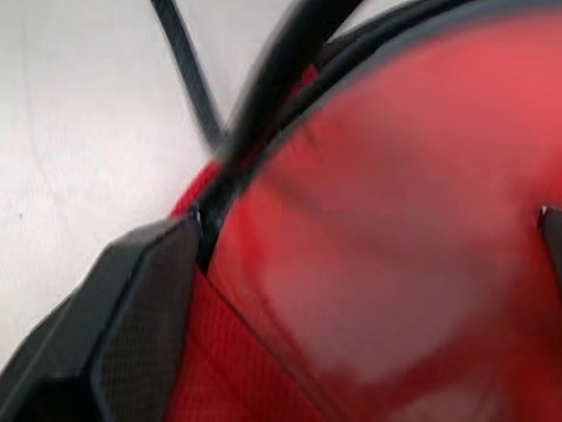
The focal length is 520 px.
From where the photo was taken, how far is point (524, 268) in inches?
3.86

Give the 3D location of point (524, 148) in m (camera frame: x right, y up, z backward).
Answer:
(0.053, 0.014, -0.108)

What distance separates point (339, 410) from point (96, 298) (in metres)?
0.04

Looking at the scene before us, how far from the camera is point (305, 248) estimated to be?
9.9 centimetres

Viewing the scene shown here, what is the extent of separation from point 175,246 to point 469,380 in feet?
0.18

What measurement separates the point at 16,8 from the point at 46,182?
5.3 cm

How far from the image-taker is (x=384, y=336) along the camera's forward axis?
9.3 centimetres

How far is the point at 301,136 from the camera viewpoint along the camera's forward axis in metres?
0.10

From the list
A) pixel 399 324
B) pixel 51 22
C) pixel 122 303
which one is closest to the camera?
pixel 122 303

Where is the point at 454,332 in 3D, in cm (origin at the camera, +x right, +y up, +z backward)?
(3.2, -2.2, -9.4)

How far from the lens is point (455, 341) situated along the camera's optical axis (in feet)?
0.30

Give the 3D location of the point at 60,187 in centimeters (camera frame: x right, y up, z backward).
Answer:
(-4.8, 0.5, -11.6)

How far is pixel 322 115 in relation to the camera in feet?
0.34

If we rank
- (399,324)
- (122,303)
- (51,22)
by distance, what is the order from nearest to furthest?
(122,303)
(399,324)
(51,22)

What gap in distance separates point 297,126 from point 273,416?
54 mm

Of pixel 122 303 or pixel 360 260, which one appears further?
pixel 360 260

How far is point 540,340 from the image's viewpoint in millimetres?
92

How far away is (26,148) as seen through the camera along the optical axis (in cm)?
11.9

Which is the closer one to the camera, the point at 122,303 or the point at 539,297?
the point at 122,303

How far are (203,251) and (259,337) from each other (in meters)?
0.02

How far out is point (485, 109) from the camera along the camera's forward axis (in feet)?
0.36

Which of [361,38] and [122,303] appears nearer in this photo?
[122,303]
